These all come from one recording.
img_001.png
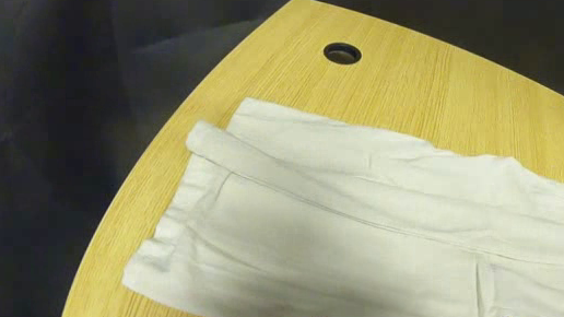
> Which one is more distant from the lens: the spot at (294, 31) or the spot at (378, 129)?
spot at (294, 31)
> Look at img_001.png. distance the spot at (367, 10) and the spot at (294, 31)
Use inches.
6.2
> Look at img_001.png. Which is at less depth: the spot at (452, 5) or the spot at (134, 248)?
spot at (134, 248)
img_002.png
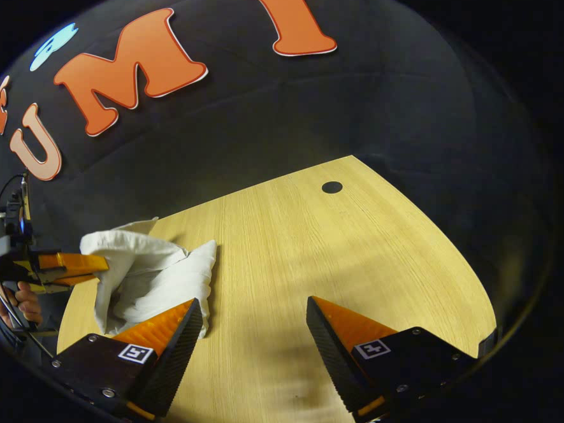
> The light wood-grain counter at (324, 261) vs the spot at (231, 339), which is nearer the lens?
spot at (231, 339)
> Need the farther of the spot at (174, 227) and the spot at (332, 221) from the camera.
spot at (174, 227)
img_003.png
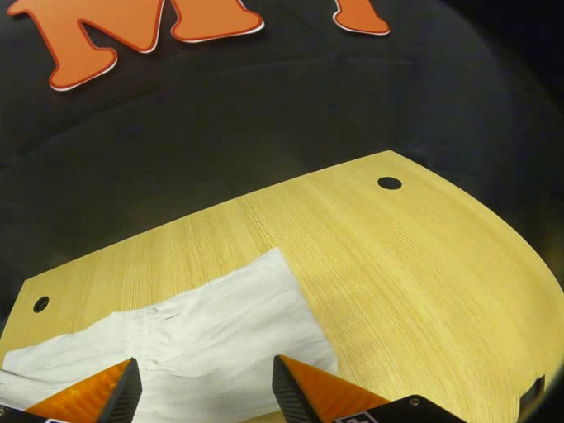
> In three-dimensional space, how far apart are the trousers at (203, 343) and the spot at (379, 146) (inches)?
25.5
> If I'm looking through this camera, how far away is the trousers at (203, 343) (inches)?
10.8
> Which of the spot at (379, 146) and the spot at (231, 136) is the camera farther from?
spot at (379, 146)
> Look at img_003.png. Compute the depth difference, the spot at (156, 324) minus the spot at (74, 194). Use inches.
-4.1
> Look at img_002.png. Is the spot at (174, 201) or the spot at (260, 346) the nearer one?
spot at (260, 346)
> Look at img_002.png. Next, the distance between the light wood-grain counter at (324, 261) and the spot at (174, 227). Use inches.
18.7
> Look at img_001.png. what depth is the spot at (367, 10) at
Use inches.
23.8
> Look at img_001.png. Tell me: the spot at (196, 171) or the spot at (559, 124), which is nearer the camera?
spot at (196, 171)
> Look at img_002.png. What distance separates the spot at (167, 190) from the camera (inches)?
22.0
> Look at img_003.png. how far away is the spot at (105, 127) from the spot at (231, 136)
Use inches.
9.3
